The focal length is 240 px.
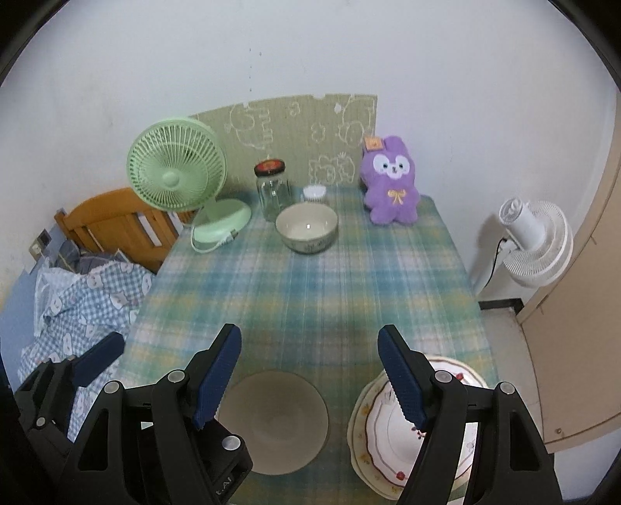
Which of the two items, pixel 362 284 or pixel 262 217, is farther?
pixel 262 217

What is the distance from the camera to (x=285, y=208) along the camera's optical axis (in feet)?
1.81

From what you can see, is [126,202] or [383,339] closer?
[383,339]

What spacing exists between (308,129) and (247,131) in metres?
0.16

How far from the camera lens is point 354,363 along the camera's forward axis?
0.34 m

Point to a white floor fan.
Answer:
(534,241)

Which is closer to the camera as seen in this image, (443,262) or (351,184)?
(443,262)

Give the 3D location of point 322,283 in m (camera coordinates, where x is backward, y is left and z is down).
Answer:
(-0.446, -0.025, 0.033)

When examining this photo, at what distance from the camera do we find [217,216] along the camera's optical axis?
583mm

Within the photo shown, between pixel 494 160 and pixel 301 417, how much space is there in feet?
2.59

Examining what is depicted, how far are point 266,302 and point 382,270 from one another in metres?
0.23

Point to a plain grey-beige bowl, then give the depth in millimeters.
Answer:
[278, 420], 242 millimeters

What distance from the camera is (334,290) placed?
43.4 cm

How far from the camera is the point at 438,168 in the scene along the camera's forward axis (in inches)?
22.27

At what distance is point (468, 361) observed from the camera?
30.7 cm

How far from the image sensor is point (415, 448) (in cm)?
21.7

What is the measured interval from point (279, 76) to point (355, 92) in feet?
0.60

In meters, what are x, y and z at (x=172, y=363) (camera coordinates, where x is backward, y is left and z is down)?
(-0.352, 0.244, 0.174)

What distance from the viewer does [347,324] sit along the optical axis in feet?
1.26
